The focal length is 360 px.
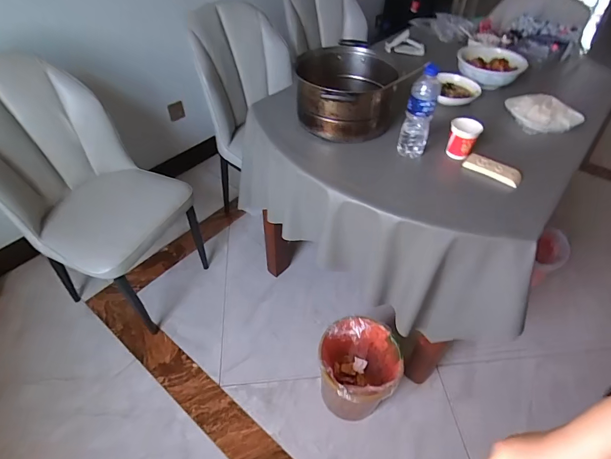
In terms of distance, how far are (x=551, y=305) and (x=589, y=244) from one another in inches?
16.45

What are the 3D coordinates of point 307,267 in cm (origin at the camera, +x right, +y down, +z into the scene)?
(0.8, 17.3, 160.5)

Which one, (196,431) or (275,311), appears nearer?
(196,431)

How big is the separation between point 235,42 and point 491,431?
1614 millimetres

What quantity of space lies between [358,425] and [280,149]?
927 millimetres

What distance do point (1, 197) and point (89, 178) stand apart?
271 millimetres

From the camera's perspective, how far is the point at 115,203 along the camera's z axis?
130.1 centimetres

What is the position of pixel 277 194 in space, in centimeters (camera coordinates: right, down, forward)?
(-7.5, -9.4, 95.6)

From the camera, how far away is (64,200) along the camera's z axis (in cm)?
121.4

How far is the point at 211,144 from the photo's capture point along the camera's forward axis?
1.93 metres

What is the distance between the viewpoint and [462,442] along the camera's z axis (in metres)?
1.13

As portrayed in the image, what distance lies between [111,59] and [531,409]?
2098mm

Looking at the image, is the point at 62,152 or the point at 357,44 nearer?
the point at 357,44

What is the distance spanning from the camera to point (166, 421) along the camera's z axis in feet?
3.90

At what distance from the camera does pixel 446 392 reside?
1.23 metres

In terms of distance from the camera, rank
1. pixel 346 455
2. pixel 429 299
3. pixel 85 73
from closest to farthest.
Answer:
pixel 429 299
pixel 346 455
pixel 85 73

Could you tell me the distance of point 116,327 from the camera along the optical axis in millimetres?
1413

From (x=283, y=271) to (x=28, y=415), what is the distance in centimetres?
100.0

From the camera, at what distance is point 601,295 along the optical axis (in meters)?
1.83

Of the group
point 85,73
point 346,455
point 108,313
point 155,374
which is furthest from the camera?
point 85,73

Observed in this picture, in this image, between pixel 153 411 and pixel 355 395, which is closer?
pixel 355 395

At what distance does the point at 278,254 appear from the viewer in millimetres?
1559

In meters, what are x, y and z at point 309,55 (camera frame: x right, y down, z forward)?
(0.012, -0.477, 0.978)
